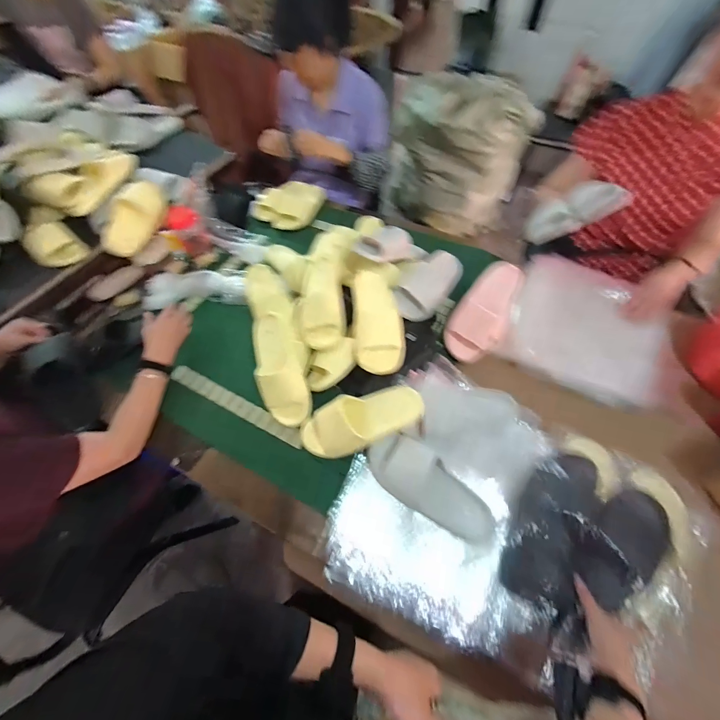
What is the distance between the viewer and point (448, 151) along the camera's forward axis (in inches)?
63.43

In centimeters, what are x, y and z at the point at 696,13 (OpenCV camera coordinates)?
(125.3, -128.8, 123.5)

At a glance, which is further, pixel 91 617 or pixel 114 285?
pixel 114 285

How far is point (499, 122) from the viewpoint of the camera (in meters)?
1.440

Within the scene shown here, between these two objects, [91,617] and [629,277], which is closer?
[91,617]

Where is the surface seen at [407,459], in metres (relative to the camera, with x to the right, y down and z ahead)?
(0.094, 0.197, 0.660)

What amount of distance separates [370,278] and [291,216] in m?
0.491

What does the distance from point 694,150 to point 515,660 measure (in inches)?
44.97

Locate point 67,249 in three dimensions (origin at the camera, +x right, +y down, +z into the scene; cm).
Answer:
(-80.3, -30.4, 91.1)

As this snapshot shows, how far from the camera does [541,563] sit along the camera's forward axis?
1.749 feet

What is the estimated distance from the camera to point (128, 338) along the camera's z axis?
0.843m

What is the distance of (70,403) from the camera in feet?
2.448

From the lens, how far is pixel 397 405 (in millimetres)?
670

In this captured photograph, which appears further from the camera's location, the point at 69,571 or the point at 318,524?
the point at 69,571

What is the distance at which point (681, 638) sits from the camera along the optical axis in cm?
50.6

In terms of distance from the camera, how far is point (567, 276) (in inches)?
35.24

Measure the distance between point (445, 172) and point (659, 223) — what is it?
102.7 cm

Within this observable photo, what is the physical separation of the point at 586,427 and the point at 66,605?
48.67 inches

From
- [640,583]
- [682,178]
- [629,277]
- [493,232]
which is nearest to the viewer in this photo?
[640,583]

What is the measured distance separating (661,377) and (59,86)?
88.41 inches

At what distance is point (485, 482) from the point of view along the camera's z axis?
2.139 feet

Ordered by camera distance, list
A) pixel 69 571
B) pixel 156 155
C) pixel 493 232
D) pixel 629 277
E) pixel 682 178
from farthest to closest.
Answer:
pixel 493 232
pixel 156 155
pixel 629 277
pixel 682 178
pixel 69 571

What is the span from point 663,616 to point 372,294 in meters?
0.764
